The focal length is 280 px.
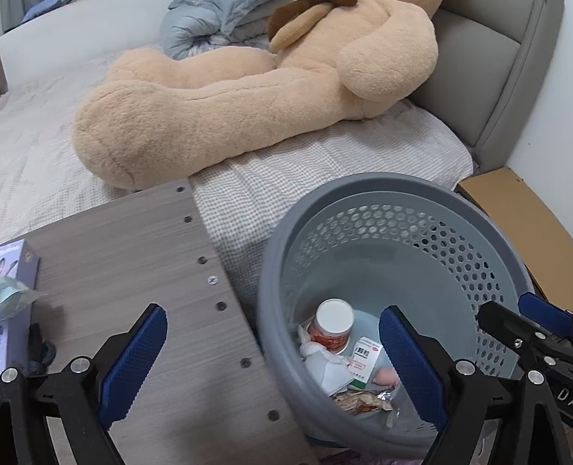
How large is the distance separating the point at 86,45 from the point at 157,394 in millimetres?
1745

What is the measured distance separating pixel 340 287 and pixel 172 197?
249 millimetres

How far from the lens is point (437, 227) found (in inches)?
11.72

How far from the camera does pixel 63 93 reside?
29.04 inches

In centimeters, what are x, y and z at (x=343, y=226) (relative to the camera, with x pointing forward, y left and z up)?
(30.7, -6.3, 0.7)

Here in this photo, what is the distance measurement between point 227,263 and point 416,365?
14.12 inches

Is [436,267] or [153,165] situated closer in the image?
[436,267]

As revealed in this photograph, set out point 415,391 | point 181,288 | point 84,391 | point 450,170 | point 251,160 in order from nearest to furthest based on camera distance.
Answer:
point 84,391, point 415,391, point 181,288, point 251,160, point 450,170

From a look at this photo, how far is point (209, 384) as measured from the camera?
16.7cm

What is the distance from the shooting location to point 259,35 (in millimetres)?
895

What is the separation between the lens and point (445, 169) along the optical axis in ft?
1.90

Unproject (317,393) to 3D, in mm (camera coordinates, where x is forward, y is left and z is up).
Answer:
(146, -19, -94)

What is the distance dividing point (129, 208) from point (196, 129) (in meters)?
0.18

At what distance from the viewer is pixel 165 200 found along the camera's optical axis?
274 mm

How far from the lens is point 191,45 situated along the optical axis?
83.0 centimetres

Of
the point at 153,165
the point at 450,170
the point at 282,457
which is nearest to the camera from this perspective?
the point at 282,457

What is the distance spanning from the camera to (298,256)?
0.26 meters

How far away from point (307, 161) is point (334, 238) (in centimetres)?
24.4

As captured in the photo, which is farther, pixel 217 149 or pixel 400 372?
pixel 217 149

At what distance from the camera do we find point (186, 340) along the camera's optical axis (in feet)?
0.61

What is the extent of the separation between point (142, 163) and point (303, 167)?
0.28 meters

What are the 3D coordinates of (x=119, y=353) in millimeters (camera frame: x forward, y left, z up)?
(73, 53, -39)

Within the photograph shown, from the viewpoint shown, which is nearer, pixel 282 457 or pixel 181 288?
pixel 282 457
